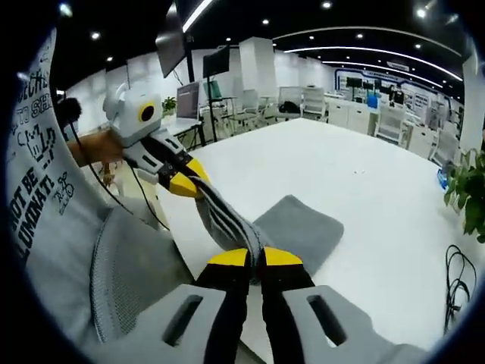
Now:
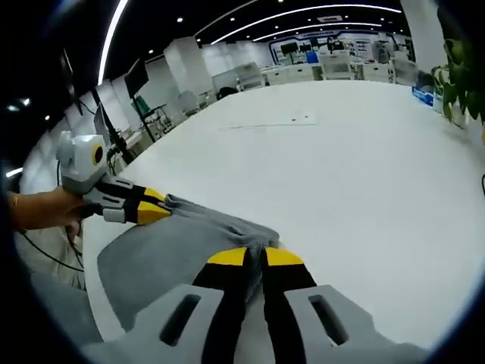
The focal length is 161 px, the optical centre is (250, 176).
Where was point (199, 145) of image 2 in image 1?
[291, 162]
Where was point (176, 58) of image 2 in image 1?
[249, 54]
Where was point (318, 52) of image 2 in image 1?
[379, 100]
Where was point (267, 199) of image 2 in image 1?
[339, 211]
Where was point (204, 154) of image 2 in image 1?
[298, 171]
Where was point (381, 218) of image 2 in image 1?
[382, 235]
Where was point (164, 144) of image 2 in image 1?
[249, 142]
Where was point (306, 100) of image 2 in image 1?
[364, 156]
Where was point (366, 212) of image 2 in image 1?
[377, 230]
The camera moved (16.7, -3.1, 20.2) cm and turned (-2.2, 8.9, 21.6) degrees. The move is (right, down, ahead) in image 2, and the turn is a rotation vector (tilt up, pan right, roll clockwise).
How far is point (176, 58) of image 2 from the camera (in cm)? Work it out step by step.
In image 1: (249, 54)
Lens distortion: too large to triangulate
Estimated depth ~ 308.6 cm
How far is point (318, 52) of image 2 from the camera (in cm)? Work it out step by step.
In image 1: (379, 100)
Lens distortion: too large to triangulate
Estimated depth ~ 214.0 cm
